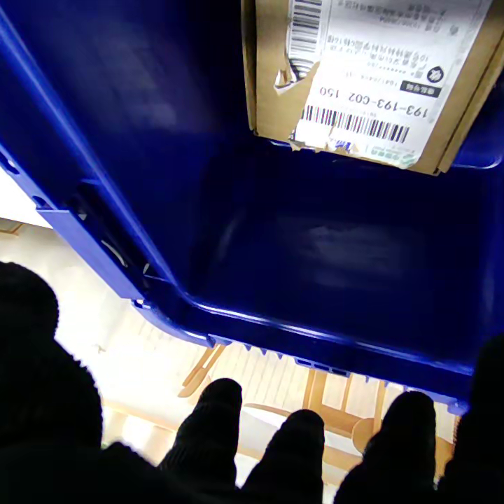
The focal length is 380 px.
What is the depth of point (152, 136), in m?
0.156
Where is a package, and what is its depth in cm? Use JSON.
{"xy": [367, 78], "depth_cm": 17.4}
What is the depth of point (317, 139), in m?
0.209
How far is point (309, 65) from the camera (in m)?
0.176
